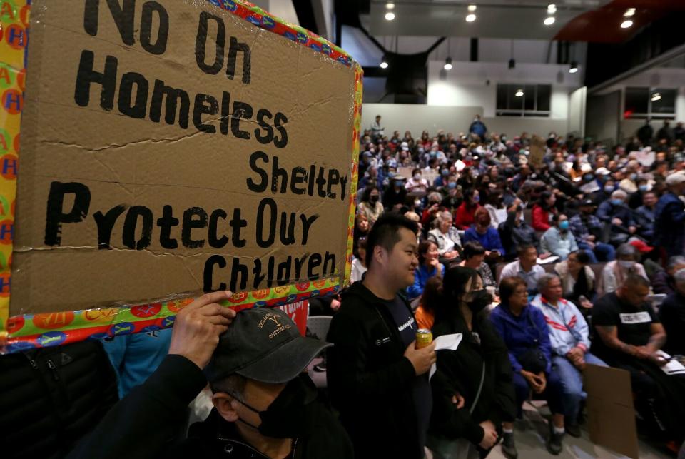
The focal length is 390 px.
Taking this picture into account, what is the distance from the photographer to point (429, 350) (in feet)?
5.47

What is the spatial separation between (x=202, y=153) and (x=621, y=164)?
641 inches

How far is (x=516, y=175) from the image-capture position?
12.2m

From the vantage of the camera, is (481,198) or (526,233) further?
(481,198)

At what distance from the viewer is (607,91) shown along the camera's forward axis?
66.4 ft

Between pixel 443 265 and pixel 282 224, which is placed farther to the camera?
pixel 443 265

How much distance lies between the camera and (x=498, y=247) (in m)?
6.19

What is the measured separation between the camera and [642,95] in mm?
19422

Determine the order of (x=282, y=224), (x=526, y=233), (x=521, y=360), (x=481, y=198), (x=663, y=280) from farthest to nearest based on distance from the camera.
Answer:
(x=481, y=198) > (x=526, y=233) > (x=663, y=280) > (x=521, y=360) > (x=282, y=224)

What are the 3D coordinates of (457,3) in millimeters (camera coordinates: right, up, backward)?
(3687, 7236, -12500)

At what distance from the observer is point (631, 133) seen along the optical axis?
1942cm

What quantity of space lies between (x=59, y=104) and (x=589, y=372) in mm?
4082

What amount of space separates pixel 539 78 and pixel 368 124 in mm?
9522

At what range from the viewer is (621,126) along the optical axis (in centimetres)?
1977

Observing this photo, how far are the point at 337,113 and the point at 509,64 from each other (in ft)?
72.6

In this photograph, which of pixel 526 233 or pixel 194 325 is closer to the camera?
pixel 194 325

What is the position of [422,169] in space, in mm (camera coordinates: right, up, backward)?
(2820, 2106, -13727)

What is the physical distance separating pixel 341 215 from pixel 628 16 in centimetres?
1822

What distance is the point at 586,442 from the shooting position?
3396 millimetres

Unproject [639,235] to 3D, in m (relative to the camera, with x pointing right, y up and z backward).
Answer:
(5.44, -0.10, -7.15)

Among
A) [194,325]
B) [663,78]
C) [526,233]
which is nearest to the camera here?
[194,325]

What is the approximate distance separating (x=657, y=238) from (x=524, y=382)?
4343 mm

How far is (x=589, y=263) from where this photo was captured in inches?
225
